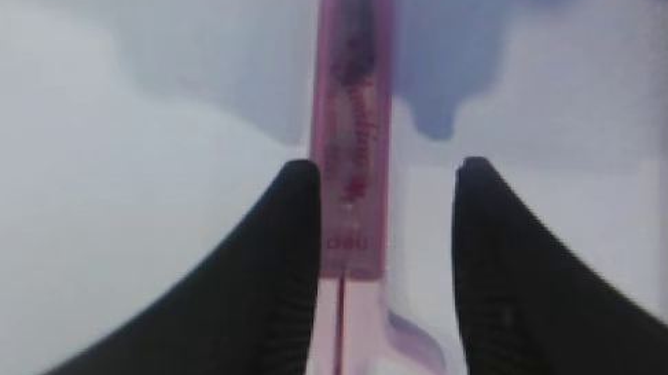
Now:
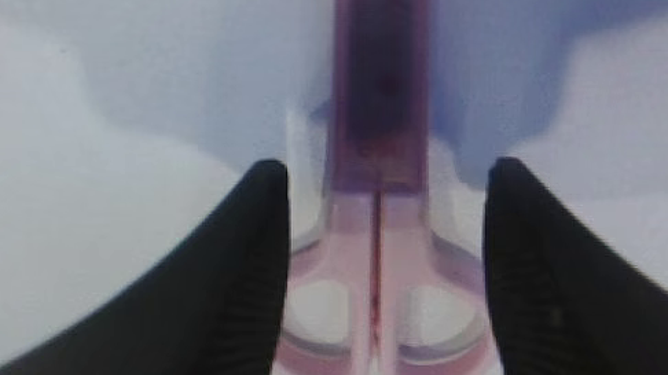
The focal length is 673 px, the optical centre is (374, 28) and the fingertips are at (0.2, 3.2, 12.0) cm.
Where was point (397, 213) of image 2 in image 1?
[359, 296]
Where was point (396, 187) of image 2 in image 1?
[359, 273]
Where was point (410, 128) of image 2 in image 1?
[372, 223]
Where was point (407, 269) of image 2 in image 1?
[366, 344]
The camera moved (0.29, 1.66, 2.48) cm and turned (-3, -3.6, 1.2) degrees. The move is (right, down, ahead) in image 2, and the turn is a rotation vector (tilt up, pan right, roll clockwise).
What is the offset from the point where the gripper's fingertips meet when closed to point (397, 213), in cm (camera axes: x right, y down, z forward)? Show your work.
Same point in image 1: (359, 296)
Lens distortion: small
Without the rotation = (359, 296) rotated by (3, 3.6, -1.2) degrees = (406, 256)
Parallax in y = 256 - 213 = 43 px
Pixels from centre = 256 - 28 = 228 px
Depth = (focal length · move down - pixels from centre · move ahead) / parallax = (673 · 1.66 - 228 · 2.48) / 43 = (1117.18 - 565.44) / 43 = 551.74 / 43 = 12.8 cm
Right of the camera = (x - centre x) · depth / focal length = (397 - 374) · 12.8 / 673 = 0.4 cm
Down from the camera = (y - centre y) · depth / focal length = (213 - 28) · 12.8 / 673 = 3.5 cm
From the fingertips = (right, down, depth) - fingertips = (0.4, 3.5, 12.8) - (0.2, 3.2, 12.0) = (0.2, 0.3, 0.8) cm
Between the fingers? maybe
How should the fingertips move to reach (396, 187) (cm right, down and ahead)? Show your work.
Same point in image 1: (359, 273)
Lens distortion: small
Without the rotation = (359, 273) rotated by (3, 3.6, -1.2) degrees = (406, 234)
Parallax in y = 234 - 187 = 47 px
Pixels from centre = 234 - 28 = 206 px
Depth = (focal length · move down - pixels from centre · move ahead) / parallax = (673 · 1.66 - 206 · 2.48) / 47 = (1117.18 - 510.88) / 47 = 606.3 / 47 = 12.9 cm
Right of the camera = (x - centre x) · depth / focal length = (396 - 374) · 12.9 / 673 = 0.4 cm
Down from the camera = (y - centre y) · depth / focal length = (187 - 28) · 12.9 / 673 = 3.0 cm
From the fingertips = (right, down, depth) - fingertips = (0.4, 3.0, 12.9) - (0.2, 3.2, 12.0) = (0.2, -0.2, 0.9) cm
Between the fingers? maybe
